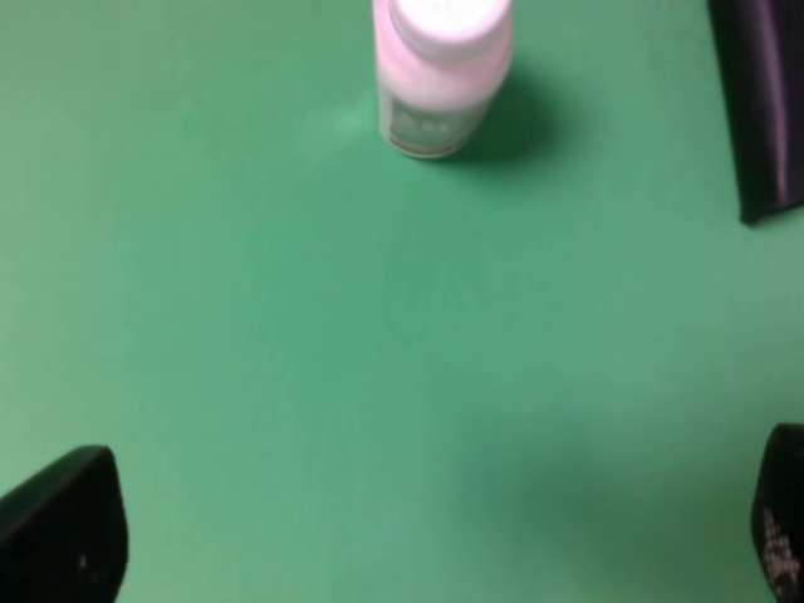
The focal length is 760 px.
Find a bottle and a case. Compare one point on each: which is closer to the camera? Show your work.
Bottle: pixel (440, 76), depth ≈ 28.1 cm
Case: pixel (760, 106), depth ≈ 37.6 cm
Compare the depths: 28.1 < 37.6
Answer: bottle
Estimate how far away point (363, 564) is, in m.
0.396
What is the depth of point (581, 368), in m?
0.400
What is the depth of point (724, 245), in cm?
40.4
